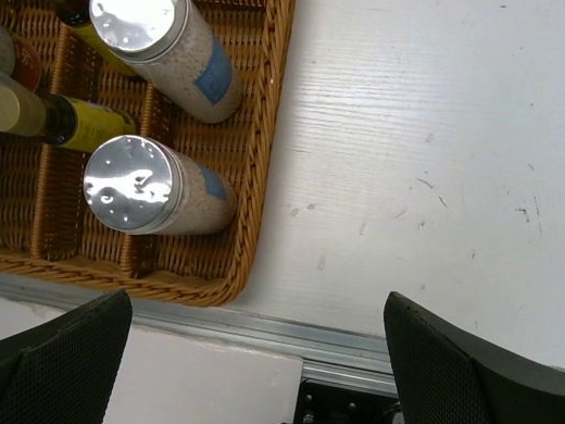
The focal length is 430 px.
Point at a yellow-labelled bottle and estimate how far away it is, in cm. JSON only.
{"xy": [64, 122], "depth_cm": 29.7}
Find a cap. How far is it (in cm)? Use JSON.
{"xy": [133, 188], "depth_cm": 24.4}
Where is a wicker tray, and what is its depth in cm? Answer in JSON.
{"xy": [14, 214], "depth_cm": 42.6}
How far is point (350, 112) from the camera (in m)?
0.378
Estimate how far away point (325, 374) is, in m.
0.393
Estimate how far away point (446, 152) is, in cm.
36.7
